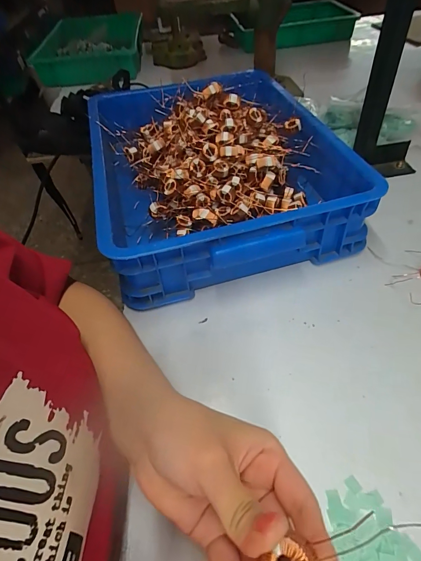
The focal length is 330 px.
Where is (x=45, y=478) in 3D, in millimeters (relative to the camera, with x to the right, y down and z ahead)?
(-85, 102, 178)

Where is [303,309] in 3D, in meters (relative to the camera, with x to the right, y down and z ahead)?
(0.109, 0.033, 0.385)

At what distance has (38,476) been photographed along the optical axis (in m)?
0.176

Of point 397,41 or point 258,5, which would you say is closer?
point 397,41

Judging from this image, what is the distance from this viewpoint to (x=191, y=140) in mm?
462

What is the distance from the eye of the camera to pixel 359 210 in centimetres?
37.8

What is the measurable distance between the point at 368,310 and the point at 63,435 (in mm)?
328

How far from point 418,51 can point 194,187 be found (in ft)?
2.910

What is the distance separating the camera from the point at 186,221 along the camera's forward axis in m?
0.450

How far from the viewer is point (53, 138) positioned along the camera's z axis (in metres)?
0.676

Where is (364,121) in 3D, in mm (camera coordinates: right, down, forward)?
(233, -242, 490)

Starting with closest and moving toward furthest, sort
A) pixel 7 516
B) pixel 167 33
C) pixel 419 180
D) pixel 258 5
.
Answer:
pixel 7 516 < pixel 419 180 < pixel 258 5 < pixel 167 33

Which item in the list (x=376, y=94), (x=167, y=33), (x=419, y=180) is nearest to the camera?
(x=376, y=94)

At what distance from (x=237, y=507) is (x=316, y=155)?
0.429m

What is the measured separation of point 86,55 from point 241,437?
118.1cm

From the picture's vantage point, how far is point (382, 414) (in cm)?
31.0

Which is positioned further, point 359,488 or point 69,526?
point 359,488

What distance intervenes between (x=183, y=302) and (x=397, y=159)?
439 mm

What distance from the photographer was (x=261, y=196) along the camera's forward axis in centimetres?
43.4

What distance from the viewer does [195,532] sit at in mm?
192

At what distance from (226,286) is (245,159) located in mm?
177

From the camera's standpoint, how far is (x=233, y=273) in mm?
410

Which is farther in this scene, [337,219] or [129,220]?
[129,220]
